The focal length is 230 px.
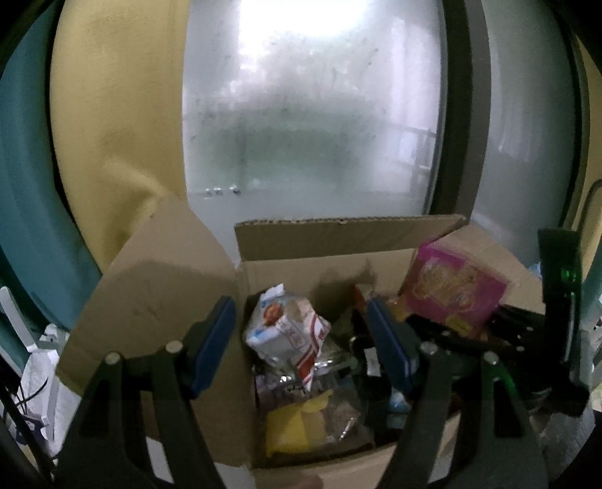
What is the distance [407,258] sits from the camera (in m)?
0.336

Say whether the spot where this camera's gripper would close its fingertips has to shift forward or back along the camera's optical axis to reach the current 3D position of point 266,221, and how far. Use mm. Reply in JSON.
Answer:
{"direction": "forward", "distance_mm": 58}

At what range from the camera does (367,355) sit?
0.197m

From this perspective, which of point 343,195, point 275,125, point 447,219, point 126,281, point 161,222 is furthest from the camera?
point 343,195

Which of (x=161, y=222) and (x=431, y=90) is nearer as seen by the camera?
(x=161, y=222)

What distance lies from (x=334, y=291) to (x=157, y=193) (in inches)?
10.43

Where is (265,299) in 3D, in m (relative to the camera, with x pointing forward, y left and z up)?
(0.244, 0.036, -0.060)

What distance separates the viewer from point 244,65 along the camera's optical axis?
209 millimetres

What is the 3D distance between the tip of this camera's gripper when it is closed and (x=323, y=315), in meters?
0.242

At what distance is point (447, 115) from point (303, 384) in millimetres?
409

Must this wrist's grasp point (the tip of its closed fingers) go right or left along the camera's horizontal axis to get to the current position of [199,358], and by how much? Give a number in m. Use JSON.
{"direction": "left", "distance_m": 0.036}

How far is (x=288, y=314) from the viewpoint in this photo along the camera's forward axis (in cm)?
21.2

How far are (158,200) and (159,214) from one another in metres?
0.033

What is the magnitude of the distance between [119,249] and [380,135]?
0.348m

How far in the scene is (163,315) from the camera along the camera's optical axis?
4.59 inches

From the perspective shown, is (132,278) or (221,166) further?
(221,166)

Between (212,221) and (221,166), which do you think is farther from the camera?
(212,221)

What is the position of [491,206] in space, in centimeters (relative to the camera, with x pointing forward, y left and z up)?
(35.9, -40.2, 7.9)

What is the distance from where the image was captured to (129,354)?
0.251 feet

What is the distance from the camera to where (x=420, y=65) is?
23.7cm

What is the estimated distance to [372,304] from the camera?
111 mm

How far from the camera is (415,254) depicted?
1.087ft

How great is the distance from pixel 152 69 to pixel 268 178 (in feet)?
0.654

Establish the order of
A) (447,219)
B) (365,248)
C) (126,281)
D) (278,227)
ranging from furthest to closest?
1. (365,248)
2. (447,219)
3. (278,227)
4. (126,281)

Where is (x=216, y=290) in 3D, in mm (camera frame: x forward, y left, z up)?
(200, 76, -42)

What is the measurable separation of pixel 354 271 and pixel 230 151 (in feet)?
0.769

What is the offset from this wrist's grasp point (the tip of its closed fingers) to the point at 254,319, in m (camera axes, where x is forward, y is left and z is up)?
(0.082, 0.043, -0.038)
